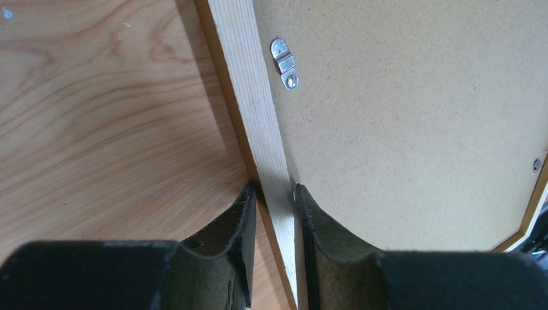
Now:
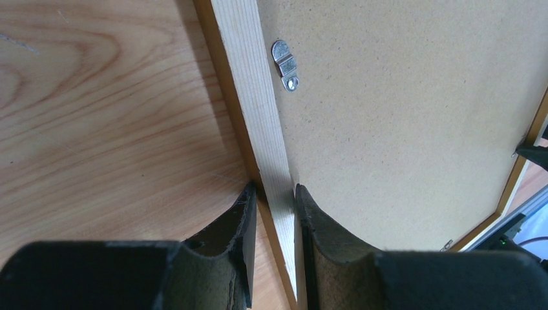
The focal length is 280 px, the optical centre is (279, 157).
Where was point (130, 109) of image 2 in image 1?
[25, 139]
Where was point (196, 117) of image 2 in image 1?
[108, 136]
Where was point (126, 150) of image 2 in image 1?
[36, 182]
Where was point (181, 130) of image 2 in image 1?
[95, 153]
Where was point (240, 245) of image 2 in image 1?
on the gripper
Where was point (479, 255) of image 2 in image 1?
on the gripper
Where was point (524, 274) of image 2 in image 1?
on the gripper
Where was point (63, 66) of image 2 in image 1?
out of view
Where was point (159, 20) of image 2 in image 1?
[25, 41]
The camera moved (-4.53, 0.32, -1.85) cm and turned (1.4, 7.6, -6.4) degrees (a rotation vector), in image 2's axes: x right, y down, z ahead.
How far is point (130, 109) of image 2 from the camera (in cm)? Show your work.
In image 1: (25, 139)
Lens distortion: small
Without the rotation = (25, 139) rotated by (-1.4, -7.6, 6.4) degrees = (-48, 109)
Shift in x = -48 − 130 = -178 px
Pixels from centre = -48 − 279 = -327 px
Depth = (focal length × move right − pixels from centre × move ahead) ÷ shift = (280 × (-4.53) − (-327) × (-1.85)) ÷ (-178) = (-1268.4 − 604.95) ÷ (-178) = -1873.35 ÷ (-178) = 10.5 cm
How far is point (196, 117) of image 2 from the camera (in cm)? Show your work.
In image 1: (108, 136)
Lens distortion: small
Without the rotation = (108, 136) rotated by (-1.4, -7.6, 6.4) degrees = (56, 118)
Shift in x = 56 − 196 = -140 px
Pixels from centre = 56 − 279 = -223 px
Depth = (focal length × move right − pixels from centre × move ahead) ÷ shift = (280 × (-4.53) − (-223) × (-1.85)) ÷ (-140) = (-1268.4 − 412.55) ÷ (-140) = -1680.95 ÷ (-140) = 12.0 cm
